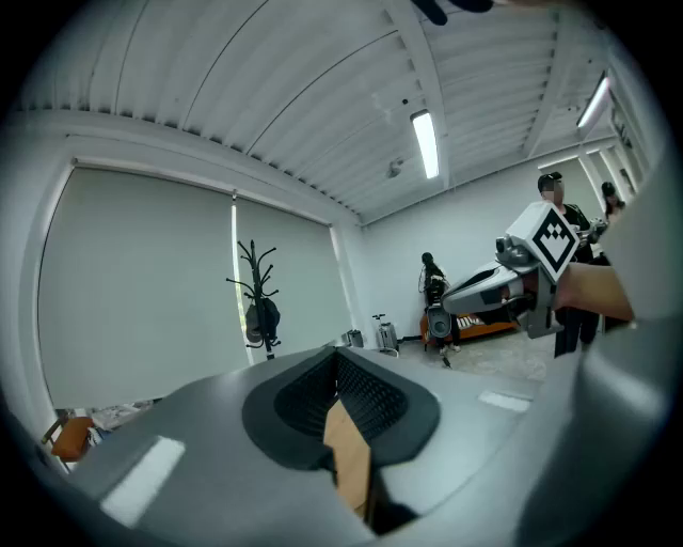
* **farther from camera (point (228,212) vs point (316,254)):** point (316,254)
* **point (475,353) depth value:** 180 centimetres
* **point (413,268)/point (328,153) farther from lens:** point (413,268)
